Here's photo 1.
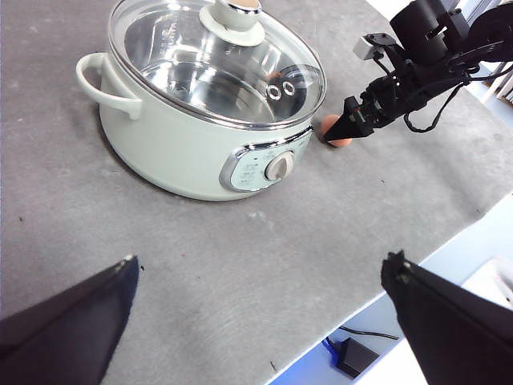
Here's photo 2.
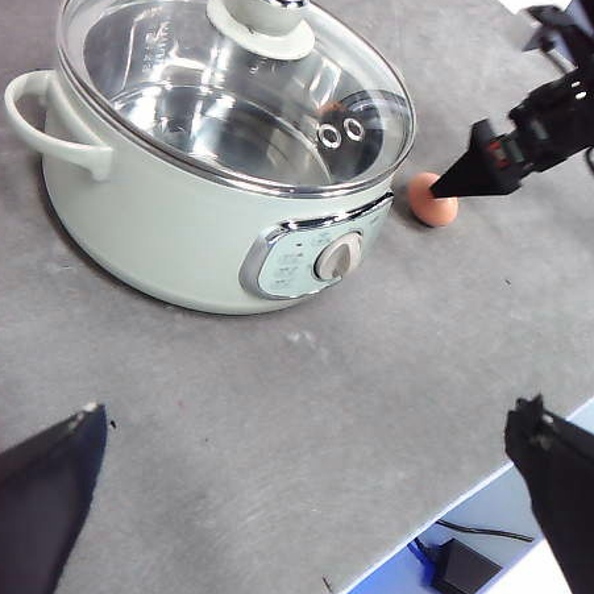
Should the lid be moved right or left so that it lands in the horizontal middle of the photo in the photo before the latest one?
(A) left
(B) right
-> B
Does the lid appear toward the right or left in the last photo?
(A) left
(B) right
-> A
